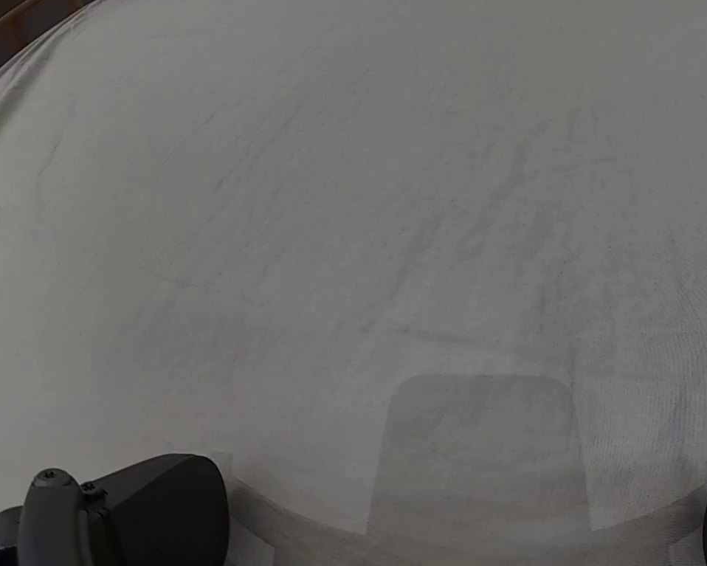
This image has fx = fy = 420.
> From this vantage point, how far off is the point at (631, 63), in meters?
0.17
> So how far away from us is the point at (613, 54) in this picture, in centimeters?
18
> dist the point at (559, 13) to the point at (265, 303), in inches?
11
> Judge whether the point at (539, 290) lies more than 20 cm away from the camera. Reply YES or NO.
NO
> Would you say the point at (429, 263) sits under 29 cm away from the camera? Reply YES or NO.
YES
